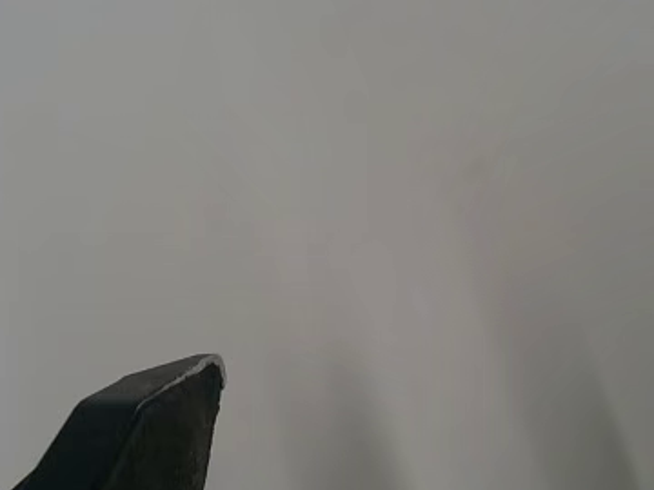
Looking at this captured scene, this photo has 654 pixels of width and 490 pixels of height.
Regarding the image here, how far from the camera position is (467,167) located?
0.506 feet

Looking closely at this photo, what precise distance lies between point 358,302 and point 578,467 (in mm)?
55

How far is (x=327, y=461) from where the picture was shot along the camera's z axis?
14.1 centimetres

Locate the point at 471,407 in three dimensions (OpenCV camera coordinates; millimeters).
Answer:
(28, 32, 136)

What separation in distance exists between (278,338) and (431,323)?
1.30 inches

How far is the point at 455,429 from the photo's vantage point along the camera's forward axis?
13.5 cm

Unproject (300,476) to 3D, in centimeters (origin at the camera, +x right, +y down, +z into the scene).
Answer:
(-0.5, 4.6, 14.1)

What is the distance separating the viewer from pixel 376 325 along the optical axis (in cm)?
14.8

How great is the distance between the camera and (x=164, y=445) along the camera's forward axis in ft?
0.255

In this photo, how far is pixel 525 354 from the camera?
0.445 ft

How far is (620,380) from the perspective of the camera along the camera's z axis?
128mm

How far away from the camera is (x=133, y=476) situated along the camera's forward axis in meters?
0.069

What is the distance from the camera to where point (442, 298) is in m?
0.146

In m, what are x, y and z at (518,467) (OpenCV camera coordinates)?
(0.036, 0.042, 0.129)
